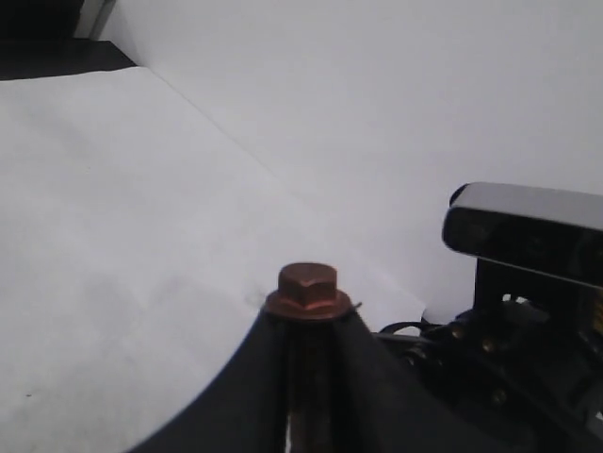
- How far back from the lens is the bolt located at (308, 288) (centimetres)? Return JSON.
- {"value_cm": 10.3}
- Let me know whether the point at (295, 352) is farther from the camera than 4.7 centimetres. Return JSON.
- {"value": true}
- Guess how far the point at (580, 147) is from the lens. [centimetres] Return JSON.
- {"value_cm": 48.1}
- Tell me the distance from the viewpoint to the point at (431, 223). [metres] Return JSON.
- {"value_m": 0.577}
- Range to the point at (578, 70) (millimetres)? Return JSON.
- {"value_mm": 455}
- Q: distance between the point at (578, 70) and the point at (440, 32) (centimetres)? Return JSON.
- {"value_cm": 13.8}
